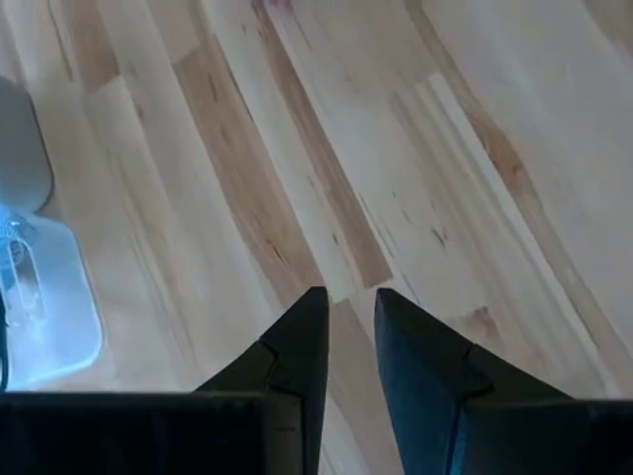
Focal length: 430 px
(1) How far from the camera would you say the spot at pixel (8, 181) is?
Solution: 31.7 cm.
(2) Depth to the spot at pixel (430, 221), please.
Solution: 28.1 cm.
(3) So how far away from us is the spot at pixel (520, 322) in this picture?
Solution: 26.0 cm.
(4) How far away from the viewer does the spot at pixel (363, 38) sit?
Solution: 30.8 cm.
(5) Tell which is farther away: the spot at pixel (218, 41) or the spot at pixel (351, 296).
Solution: The spot at pixel (218, 41).
